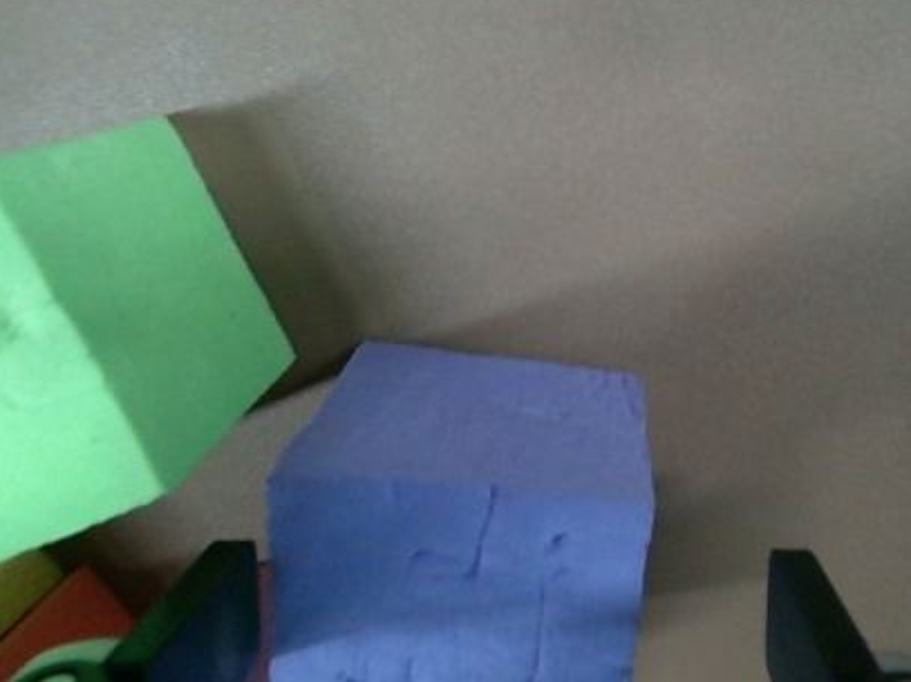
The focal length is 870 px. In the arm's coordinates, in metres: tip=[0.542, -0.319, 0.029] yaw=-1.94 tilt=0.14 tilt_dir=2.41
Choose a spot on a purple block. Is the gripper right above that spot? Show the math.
Purple block: pixel (462, 593)
Going straight down, the gripper lands at: (514, 592)
Error right in the image ≈ -0.005 m
Error up in the image ≈ 0.015 m
Image right, in the arm's axes = (cos(yaw), sin(yaw)) = (cos(-1.94), sin(-1.94)) = (-0.361, -0.933)
Image up, in the arm's axes = (-sin(yaw), cos(yaw)) = (0.933, -0.361)
Move = error right × image right + error up × image up = -0.005 × (-0.361, -0.933) + 0.015 × (0.933, -0.361) = (0.016, -0.001) m
New position = tip + move = (0.542, -0.319) + (0.016, -0.001) = (0.558, -0.320) m
Length of the move = √(0.016² + (-0.001)²) = 0.016 m
Lined up (within 0.02 m)? 0.016 < 0.02, so yes
